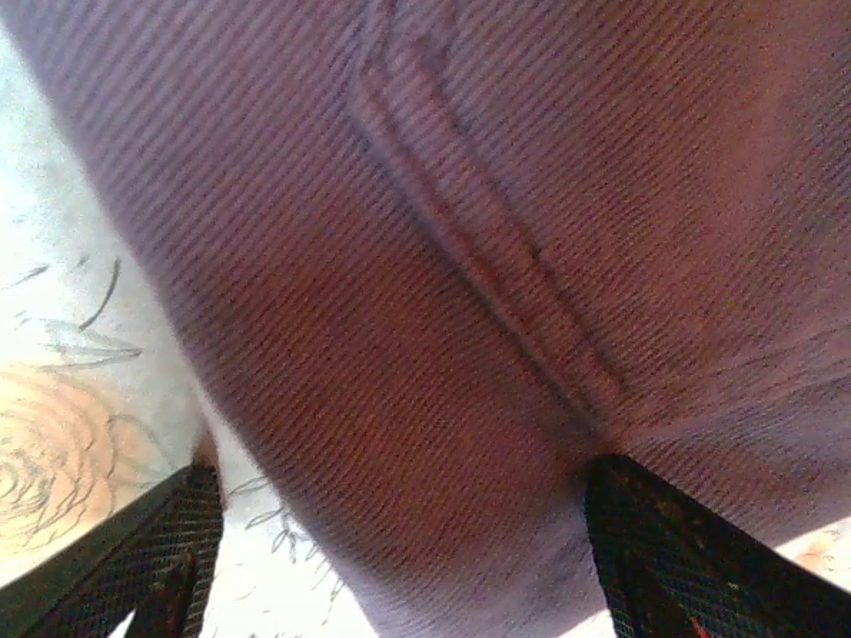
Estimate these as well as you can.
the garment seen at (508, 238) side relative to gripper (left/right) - Right
